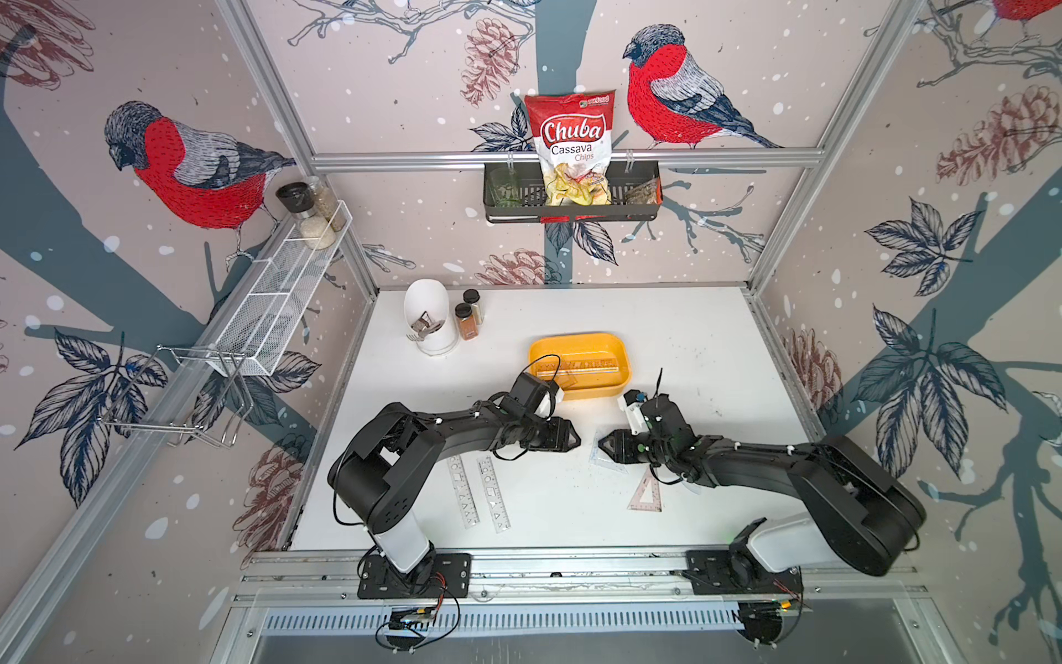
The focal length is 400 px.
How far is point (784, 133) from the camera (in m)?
0.914
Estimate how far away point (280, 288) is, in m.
0.800
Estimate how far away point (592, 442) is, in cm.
91.7
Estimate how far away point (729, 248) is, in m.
1.206
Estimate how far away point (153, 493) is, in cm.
62.3
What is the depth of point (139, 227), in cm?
59.2
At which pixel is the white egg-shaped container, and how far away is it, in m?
(427, 302), 1.024 m
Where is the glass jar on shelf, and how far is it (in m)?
(326, 201), 0.863 m
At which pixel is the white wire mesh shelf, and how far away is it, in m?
(282, 283), 0.807 m
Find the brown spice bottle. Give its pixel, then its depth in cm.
(468, 323), 106.0 cm
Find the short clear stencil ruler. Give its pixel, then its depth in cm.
(496, 503), 83.5 cm
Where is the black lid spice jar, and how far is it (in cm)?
(297, 197), 78.5 cm
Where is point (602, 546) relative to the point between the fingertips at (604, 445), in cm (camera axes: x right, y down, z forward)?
-2.2, 16.3, -11.4
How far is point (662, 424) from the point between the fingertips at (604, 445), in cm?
21.4
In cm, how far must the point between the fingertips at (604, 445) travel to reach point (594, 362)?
22.7
